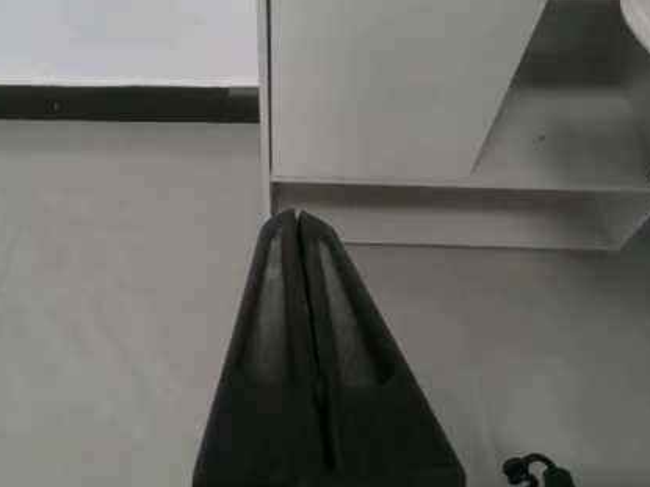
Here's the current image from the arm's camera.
Q1. distance from camera to the spot at pixel column 43, row 284? (Unit: m)
A1. 0.621

Q2. depth from camera for the spot at pixel column 572, row 260
(Unit: m)
A2. 0.725

Q3. Tell me the distance between the spot at pixel column 116, row 274 and the spot at pixel column 224, row 277. (Unit: m)
A3. 0.143

Q4. Tell me how far it is between the spot at pixel column 43, row 284 and the spot at pixel column 146, row 276. (Unit: m)
A4. 0.135

Q5. If you measured straight from the spot at pixel column 354, row 201 to the spot at pixel column 572, row 260 with a ruler, what would you get? (Unit: m)
A5. 0.298

